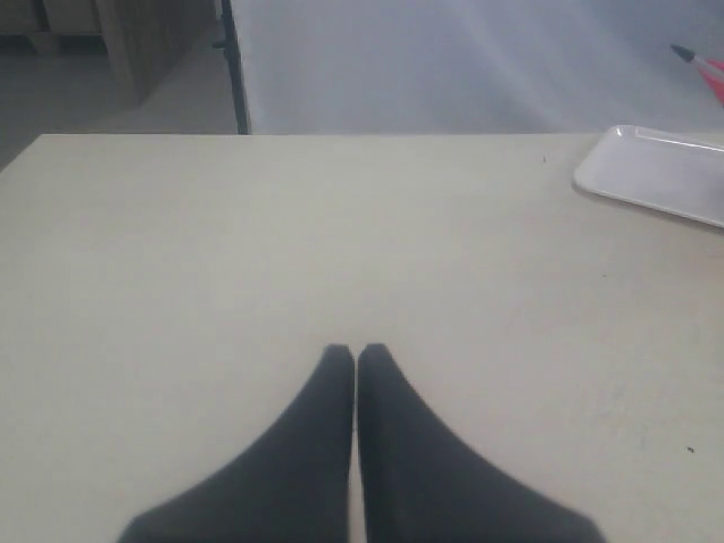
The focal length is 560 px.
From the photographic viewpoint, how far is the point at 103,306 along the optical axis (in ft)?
1.358

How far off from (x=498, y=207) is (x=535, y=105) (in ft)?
1.326

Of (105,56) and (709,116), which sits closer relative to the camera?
(709,116)

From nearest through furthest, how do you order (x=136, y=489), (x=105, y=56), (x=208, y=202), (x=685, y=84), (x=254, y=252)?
(x=136, y=489) < (x=254, y=252) < (x=208, y=202) < (x=685, y=84) < (x=105, y=56)

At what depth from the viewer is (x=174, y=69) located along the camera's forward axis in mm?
2842

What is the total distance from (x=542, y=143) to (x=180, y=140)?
41.8 cm

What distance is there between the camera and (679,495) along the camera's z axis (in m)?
0.293

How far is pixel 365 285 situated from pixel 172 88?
251.5 cm

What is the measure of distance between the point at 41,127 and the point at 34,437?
7.483ft

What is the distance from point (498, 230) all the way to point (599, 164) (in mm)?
171

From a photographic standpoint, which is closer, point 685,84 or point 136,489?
point 136,489

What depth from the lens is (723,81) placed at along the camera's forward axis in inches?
19.19

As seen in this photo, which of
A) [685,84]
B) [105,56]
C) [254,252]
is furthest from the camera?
[105,56]

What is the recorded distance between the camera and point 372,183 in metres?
0.563

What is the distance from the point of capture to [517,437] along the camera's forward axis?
32.1 cm

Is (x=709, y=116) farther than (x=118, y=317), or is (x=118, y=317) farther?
(x=709, y=116)

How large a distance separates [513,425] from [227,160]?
16.42 inches

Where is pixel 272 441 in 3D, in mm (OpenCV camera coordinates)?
(-12, 23, 79)

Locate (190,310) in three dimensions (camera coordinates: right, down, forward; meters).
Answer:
(-0.125, 0.028, 0.410)

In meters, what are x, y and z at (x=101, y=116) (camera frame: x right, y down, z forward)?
(-1.071, -0.639, 2.290)

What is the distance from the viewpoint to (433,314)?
0.405 metres

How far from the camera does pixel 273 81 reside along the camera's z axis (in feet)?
2.760

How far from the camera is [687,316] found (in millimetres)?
399
